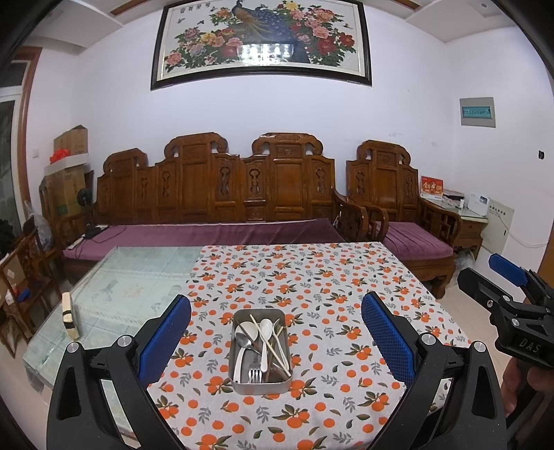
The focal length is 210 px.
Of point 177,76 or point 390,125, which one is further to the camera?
point 390,125

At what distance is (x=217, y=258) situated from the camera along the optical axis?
2.702ft

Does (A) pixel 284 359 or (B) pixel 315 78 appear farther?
(B) pixel 315 78

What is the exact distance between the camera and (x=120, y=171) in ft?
4.684

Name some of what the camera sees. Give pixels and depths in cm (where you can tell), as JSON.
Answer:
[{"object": "orange-print tablecloth", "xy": [312, 277], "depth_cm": 71.8}, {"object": "pale block", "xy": [71, 320]}, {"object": "bare glass tabletop", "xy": [139, 277]}, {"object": "rectangular metal tin", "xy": [260, 385], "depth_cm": 31.5}, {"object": "metal spoon", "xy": [242, 341], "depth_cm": 43.0}, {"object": "armchair", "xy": [398, 194], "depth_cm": 154.3}]

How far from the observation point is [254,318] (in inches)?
19.87

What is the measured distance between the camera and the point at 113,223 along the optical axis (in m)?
1.489

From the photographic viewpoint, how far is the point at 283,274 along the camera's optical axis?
0.731 metres

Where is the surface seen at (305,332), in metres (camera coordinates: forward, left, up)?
(0.492, -0.072, -0.243)

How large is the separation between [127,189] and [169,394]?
5.634 ft

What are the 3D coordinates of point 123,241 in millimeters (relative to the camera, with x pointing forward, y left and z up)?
(1203, 1065, -38)

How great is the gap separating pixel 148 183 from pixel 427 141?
246.4cm

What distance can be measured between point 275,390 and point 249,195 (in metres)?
1.342

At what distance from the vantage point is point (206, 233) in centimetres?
132.8

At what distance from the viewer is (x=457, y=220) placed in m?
1.052

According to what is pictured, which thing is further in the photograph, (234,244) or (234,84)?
(234,84)

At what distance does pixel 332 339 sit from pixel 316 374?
0.111 meters

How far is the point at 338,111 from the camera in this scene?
1.396 metres
